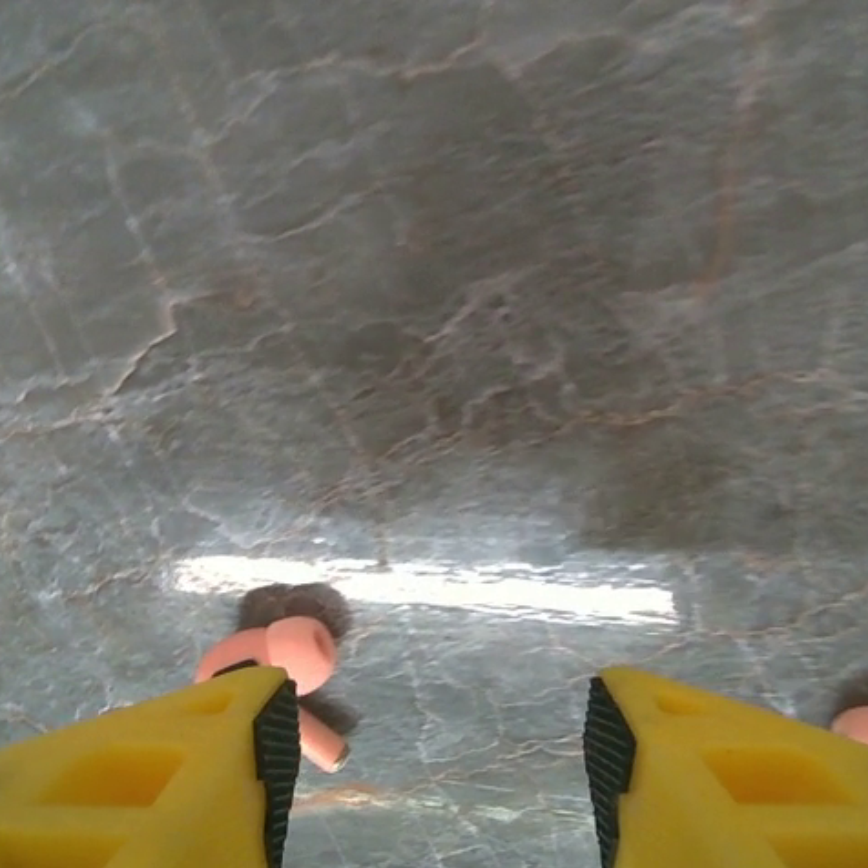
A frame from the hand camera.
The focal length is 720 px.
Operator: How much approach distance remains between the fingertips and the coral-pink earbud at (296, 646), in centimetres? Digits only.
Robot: 2.0
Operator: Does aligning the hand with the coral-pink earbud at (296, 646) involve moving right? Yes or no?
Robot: no
